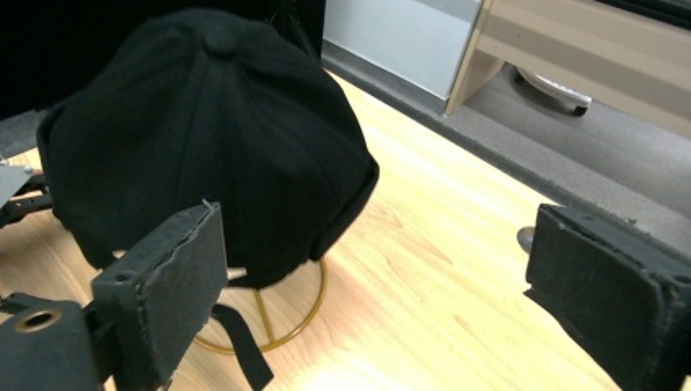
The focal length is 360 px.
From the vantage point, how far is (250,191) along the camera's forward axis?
0.177 meters

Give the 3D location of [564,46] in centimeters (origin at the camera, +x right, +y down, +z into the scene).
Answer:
(74.5, -50.4, 119.1)

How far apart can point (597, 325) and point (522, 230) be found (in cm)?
40.7

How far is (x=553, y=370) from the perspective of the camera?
0.335 metres

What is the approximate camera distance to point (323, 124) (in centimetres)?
20.1

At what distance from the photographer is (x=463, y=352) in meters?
0.339

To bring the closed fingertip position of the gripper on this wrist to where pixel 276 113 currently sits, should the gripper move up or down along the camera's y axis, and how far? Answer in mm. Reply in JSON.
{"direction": "up", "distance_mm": 50}

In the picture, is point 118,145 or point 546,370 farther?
point 546,370

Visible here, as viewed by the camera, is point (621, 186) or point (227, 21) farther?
point (621, 186)

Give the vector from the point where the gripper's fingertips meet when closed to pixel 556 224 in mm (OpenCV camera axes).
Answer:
(40, 0, -31)

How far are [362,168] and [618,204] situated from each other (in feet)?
4.975

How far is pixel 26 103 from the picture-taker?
4.119ft

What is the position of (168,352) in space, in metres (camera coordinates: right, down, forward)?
(-0.034, 0.030, 0.067)

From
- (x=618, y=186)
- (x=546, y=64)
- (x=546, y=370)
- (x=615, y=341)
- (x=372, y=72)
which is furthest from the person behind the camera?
(x=372, y=72)

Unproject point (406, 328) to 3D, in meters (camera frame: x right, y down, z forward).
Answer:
(0.061, 0.131, 0.349)

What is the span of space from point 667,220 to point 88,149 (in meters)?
1.740

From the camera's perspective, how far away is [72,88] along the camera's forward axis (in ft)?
4.407

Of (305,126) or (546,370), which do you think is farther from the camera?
(546,370)

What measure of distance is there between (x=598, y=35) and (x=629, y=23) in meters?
0.077

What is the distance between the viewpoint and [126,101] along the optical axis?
17.5 centimetres

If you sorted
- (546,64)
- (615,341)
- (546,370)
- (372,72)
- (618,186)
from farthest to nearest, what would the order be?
(372,72) > (618,186) > (546,64) > (546,370) > (615,341)

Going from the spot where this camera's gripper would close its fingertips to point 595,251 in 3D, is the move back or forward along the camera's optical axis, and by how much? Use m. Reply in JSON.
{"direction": "back", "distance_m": 0.041}

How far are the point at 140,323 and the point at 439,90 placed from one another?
64.33 inches

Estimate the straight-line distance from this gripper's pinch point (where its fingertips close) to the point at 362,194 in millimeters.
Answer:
123

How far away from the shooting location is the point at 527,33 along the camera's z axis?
123.8 centimetres

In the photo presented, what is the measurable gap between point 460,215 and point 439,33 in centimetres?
119.3

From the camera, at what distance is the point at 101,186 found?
0.615ft
